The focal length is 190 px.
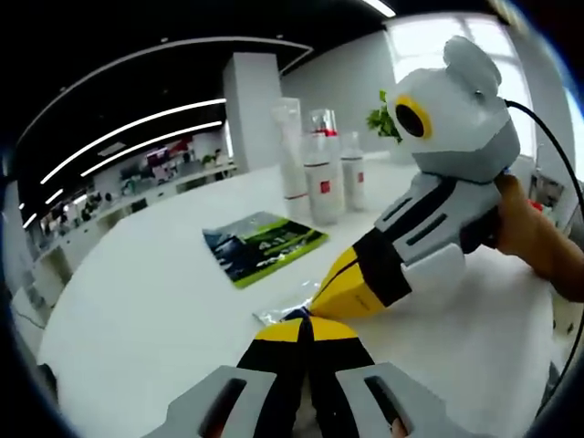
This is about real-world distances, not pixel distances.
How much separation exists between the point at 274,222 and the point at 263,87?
115.97 inches

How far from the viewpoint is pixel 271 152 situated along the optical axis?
8.928 ft

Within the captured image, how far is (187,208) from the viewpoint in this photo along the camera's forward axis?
48.5 centimetres

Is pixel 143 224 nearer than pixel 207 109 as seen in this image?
Yes

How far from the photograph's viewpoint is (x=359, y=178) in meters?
0.275

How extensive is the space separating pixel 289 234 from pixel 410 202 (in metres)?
0.158

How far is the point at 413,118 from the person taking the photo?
78 millimetres

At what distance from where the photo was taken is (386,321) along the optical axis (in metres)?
0.111

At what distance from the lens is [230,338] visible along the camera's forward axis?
113 mm

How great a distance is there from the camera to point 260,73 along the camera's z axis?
214.5 cm

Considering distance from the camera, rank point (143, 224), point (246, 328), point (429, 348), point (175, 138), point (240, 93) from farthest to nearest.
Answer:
point (175, 138), point (240, 93), point (143, 224), point (246, 328), point (429, 348)

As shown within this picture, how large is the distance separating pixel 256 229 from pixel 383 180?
0.374 meters

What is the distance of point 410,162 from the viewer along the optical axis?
74.2 centimetres

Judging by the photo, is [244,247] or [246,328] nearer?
[246,328]

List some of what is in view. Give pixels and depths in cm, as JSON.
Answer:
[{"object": "white table", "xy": [155, 301], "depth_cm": 14.6}, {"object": "flat green-and-black packet", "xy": [263, 245], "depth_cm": 22.8}]

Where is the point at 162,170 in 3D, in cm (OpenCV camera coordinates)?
(-344.1, -150.1, 372.9)

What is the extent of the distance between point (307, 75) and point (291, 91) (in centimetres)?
55.2

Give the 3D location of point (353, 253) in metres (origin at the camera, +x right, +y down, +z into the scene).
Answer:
(0.034, 0.015, 0.123)
